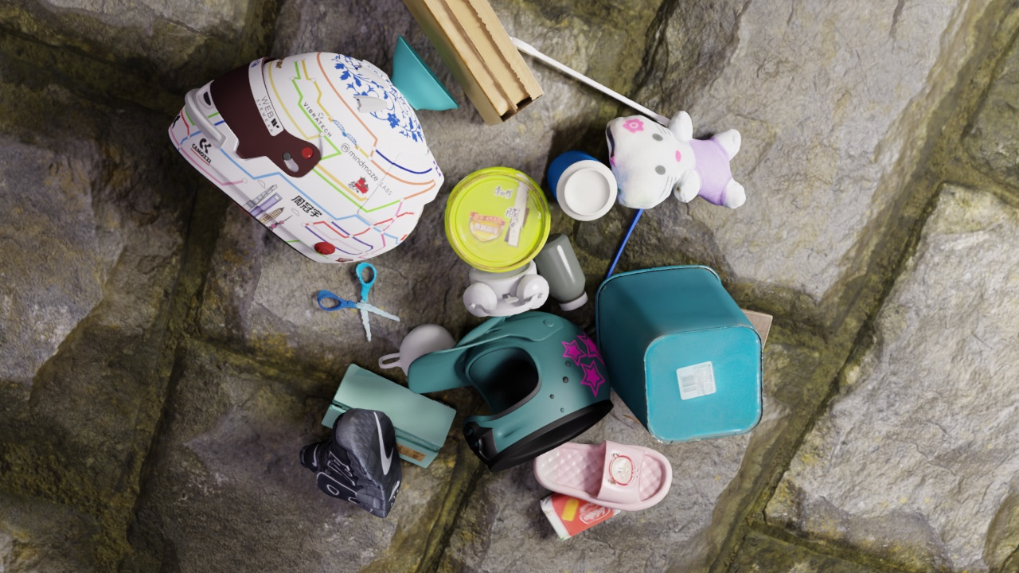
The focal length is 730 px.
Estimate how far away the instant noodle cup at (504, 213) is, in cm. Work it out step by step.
Opposite edges: (444, 219), (550, 219)
Physical span across the line of sight: about 15.1 cm
Span in pixels = 550 - 444 = 106 px
Depth = focal length * physical span / span in pixels = 730 * 15.1 / 106 = 104.0 cm
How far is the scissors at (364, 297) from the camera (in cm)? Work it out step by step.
Opposite edges: (358, 263), (399, 321)
Physical span across the line of sight: about 10.7 cm
Span in pixels = sqrt((399 - 358)^2 + (321 - 263)^2) = 71 px
Depth = focal length * physical span / span in pixels = 730 * 10.7 / 71 = 110.0 cm
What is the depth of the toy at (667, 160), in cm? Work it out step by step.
Opposite edges: (606, 145), (740, 145)
Physical span across the line of sight: about 18.6 cm
Span in pixels = 740 - 606 = 134 px
Depth = focal length * physical span / span in pixels = 730 * 18.6 / 134 = 101.3 cm
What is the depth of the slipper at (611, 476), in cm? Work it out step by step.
Opposite edges: (534, 462), (670, 484)
Physical span across the line of sight: about 22.1 cm
Span in pixels = sqrt((670 - 534)^2 + (484 - 462)^2) = 138 px
Depth = focal length * physical span / span in pixels = 730 * 22.1 / 138 = 116.9 cm
